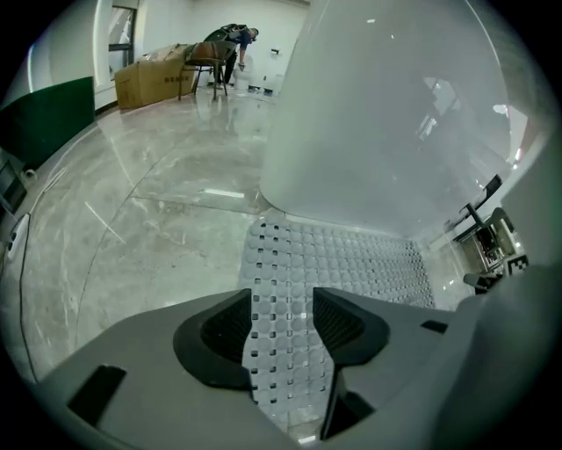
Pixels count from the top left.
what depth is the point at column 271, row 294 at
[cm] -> 20.1 centimetres
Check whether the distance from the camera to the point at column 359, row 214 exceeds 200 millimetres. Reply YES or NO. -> YES
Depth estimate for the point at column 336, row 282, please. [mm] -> 242 millimetres
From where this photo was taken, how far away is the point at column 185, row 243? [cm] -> 20.7 centimetres
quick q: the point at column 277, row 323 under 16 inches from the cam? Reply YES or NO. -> YES
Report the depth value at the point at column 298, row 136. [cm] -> 19.1 centimetres
